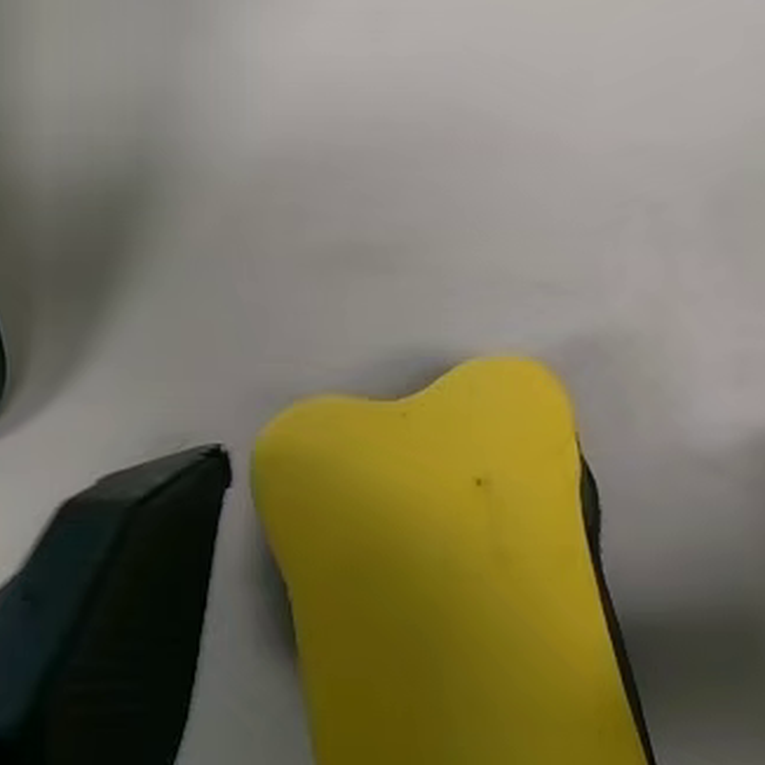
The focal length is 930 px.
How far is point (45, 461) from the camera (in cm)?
11.0
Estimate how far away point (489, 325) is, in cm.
11.0
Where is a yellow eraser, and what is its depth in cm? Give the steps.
Position in the image: (468, 655)
Opposite edges: (310, 724), (623, 651)
Size in pixels = √((623 - 310)² + (724 - 651)²) = 321 px
Actual size ≈ 3.1 cm
Depth = focal length × actual size / size in pixels = 930 × 3.1 / 321 = 9.0 cm
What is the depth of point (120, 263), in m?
0.110
